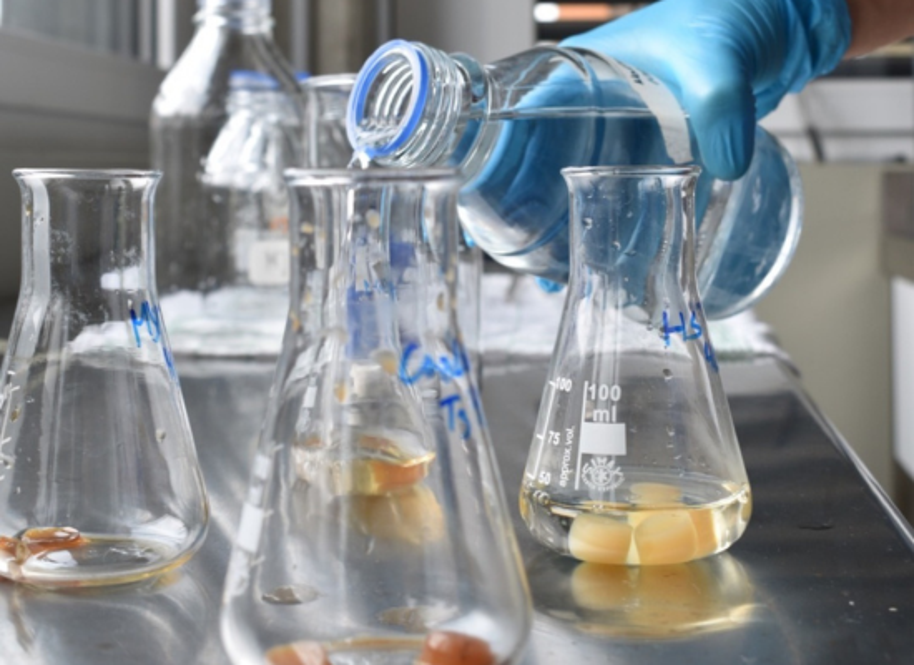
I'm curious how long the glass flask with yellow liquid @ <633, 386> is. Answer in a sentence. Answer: The longest side of the glass flask with yellow liquid @ <633, 386> is approximately 10.5 cm.
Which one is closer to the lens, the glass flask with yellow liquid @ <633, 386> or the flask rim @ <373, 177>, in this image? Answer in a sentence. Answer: Of the flask rim @ <373, 177> and the glass flask with yellow liquid @ <633, 386>, the one nearer the lens is the flask rim.
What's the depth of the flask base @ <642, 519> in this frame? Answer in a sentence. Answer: The scene depth at the flask base @ <642, 519> is 49.4 cm.
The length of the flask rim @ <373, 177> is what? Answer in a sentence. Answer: The length of the flask rim @ <373, 177> is about 3.8 cm.
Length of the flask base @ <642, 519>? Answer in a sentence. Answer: From one end to the other, the flask base @ <642, 519> is roughly 5.9 cm.
